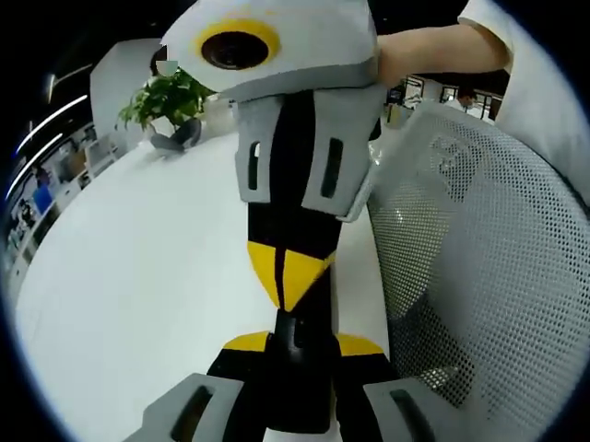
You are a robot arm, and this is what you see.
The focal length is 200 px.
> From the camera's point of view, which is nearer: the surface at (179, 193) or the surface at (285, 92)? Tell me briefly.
That would be the surface at (285, 92).
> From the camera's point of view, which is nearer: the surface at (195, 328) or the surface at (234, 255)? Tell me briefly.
That would be the surface at (195, 328).
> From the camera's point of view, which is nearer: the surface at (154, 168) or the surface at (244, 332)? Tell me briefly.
That would be the surface at (244, 332).
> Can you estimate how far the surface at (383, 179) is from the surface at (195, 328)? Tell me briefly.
I get 27.0 cm.
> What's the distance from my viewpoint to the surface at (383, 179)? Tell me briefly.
24.0 cm or so.
